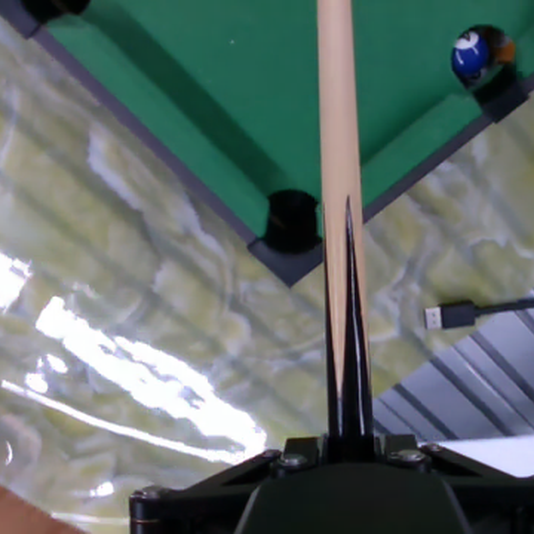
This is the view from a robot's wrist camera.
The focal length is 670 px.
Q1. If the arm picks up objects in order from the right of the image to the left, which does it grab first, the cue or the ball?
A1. The ball

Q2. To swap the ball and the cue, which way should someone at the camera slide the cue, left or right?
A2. Right

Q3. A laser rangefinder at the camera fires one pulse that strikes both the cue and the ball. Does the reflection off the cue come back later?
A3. No

